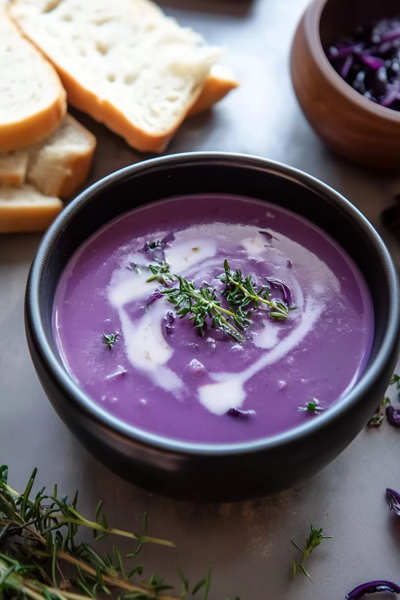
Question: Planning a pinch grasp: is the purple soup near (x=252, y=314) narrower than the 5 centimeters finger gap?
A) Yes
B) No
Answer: B

